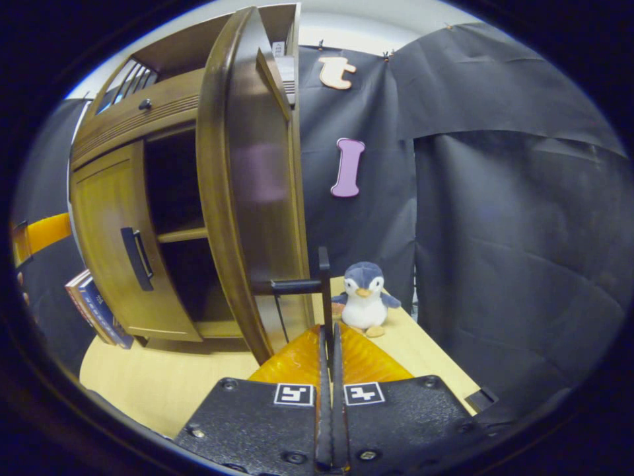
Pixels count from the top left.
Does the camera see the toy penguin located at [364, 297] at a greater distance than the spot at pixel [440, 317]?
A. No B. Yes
A
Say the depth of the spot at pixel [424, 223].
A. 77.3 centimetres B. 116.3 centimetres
A
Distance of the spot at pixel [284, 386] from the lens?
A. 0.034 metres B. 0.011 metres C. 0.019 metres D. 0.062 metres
D
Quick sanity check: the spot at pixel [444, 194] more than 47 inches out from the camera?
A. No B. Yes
A
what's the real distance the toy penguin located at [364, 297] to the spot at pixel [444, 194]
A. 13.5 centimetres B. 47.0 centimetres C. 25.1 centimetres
B
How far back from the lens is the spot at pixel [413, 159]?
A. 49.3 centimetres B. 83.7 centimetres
B
